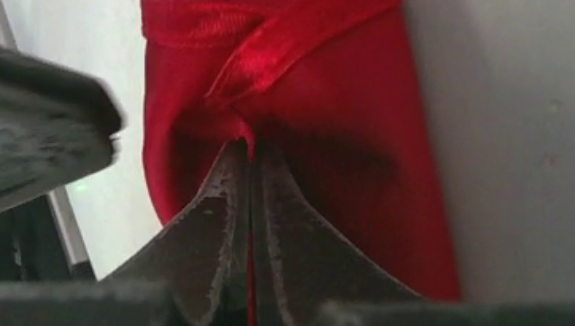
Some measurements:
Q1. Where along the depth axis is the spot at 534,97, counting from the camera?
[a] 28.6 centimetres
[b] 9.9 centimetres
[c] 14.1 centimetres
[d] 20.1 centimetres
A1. [b]

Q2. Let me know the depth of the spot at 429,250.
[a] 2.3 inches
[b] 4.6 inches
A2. [b]

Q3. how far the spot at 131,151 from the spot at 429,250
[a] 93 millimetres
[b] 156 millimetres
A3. [b]

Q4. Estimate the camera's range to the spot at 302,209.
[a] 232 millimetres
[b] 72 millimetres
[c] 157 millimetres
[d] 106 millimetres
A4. [d]

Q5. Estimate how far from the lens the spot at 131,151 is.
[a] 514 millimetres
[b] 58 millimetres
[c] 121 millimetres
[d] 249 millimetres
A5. [d]

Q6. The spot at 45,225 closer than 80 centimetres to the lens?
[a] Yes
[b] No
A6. [a]

